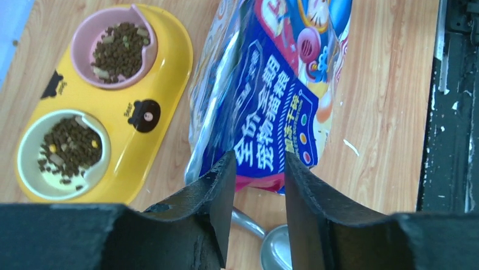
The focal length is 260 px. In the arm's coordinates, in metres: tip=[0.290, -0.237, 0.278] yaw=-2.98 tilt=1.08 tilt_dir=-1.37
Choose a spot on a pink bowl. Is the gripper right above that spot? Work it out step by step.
Pink bowl: pixel (112, 16)
Going straight down, the gripper lands at: (264, 161)
Offset right in the image ~ -0.254 m
Offset up in the image ~ 0.234 m
Image right, in the arm's axes = (cos(yaw), sin(yaw)) = (cos(-2.98), sin(-2.98)) = (-0.987, -0.161)
Image up, in the arm's axes = (-sin(yaw), cos(yaw)) = (0.161, -0.987)
Move = offset right * image right + offset up * image up = -0.254 * (-0.987, -0.161) + 0.234 * (0.161, -0.987) = (0.288, -0.190) m
Target = tip + move = (0.290, -0.237) + (0.288, -0.190) = (0.578, -0.427) m
Distance to move = sqrt(0.288**2 + (-0.190)**2) = 0.345 m
Lined up (within 0.02 m)? 0.345 >= 0.02, so no
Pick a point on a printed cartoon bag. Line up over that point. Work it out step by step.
Printed cartoon bag: pixel (267, 75)
Going straight down, the gripper lands at: (264, 161)
Offset right in the image ~ 0.002 m
Offset up in the image ~ 0.062 m
Image right, in the arm's axes = (cos(yaw), sin(yaw)) = (cos(-2.98), sin(-2.98)) = (-0.987, -0.161)
Image up, in the arm's axes = (-sin(yaw), cos(yaw)) = (0.161, -0.987)
Move = offset right * image right + offset up * image up = 0.002 * (-0.987, -0.161) + 0.062 * (0.161, -0.987) = (0.008, -0.062) m
Target = tip + move = (0.290, -0.237) + (0.008, -0.062) = (0.298, -0.299) m
Distance to move = sqrt(0.008**2 + (-0.062)**2) = 0.063 m
Lined up before moving (within 0.02 m)? 0.063 >= 0.02, so no
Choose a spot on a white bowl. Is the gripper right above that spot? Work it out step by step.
White bowl: pixel (40, 181)
Going straight down, the gripper lands at: (264, 161)
Offset right in the image ~ -0.339 m
Offset up in the image ~ -0.023 m
Image right, in the arm's axes = (cos(yaw), sin(yaw)) = (cos(-2.98), sin(-2.98)) = (-0.987, -0.161)
Image up, in the arm's axes = (-sin(yaw), cos(yaw)) = (0.161, -0.987)
Move = offset right * image right + offset up * image up = -0.339 * (-0.987, -0.161) + (-0.023) * (0.161, -0.987) = (0.331, 0.077) m
Target = tip + move = (0.290, -0.237) + (0.331, 0.077) = (0.621, -0.160) m
Distance to move = sqrt(0.331**2 + 0.077**2) = 0.340 m
Lined up (within 0.02 m)? 0.340 >= 0.02, so no
